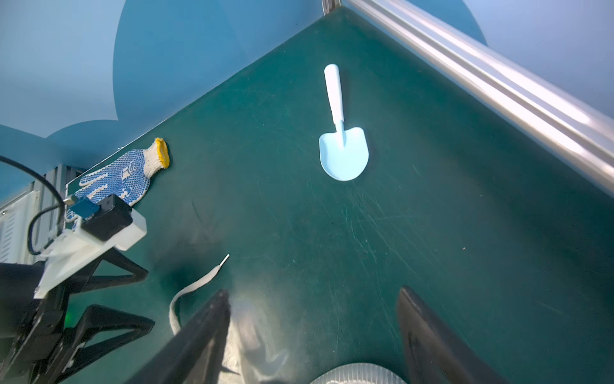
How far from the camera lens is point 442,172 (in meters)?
0.29

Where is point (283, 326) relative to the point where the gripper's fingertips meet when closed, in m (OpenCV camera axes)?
(-0.030, 0.122, 0.168)

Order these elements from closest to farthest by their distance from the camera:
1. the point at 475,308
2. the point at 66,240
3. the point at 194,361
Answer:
the point at 194,361
the point at 66,240
the point at 475,308

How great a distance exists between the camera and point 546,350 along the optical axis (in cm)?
20.5

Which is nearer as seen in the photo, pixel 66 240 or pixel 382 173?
pixel 66 240

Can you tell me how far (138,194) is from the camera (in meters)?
0.40

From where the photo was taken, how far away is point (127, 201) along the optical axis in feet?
1.29

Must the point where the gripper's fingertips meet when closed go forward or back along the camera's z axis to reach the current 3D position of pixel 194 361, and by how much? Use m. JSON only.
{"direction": "back", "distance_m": 0.024}

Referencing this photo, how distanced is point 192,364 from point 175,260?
0.32 metres

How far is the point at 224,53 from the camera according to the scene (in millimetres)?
478

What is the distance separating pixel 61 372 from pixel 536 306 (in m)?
0.44

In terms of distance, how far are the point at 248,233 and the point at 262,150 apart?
0.14 meters

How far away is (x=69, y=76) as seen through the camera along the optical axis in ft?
1.31

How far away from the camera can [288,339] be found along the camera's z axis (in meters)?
0.26

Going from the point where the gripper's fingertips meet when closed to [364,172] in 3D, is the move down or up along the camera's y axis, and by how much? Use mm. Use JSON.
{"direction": "up", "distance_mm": 55}

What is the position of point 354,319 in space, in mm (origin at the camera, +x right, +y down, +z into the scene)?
(52, 156, 250)

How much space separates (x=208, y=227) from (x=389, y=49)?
1.437 feet

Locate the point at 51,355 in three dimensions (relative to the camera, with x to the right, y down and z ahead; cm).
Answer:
(-21.5, 14.1, 18.2)

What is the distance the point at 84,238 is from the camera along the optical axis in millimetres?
204

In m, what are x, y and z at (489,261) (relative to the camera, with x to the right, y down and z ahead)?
(0.202, 0.091, 0.242)

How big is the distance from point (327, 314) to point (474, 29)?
1.271 ft

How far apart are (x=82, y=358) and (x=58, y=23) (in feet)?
1.52

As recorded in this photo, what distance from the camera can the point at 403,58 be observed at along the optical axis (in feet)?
1.28

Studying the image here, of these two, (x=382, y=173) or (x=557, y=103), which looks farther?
(x=382, y=173)

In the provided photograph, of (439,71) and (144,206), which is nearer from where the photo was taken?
(439,71)

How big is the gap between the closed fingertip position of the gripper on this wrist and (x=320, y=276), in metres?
0.20

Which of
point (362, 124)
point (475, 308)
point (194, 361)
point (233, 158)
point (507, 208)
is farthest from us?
point (233, 158)
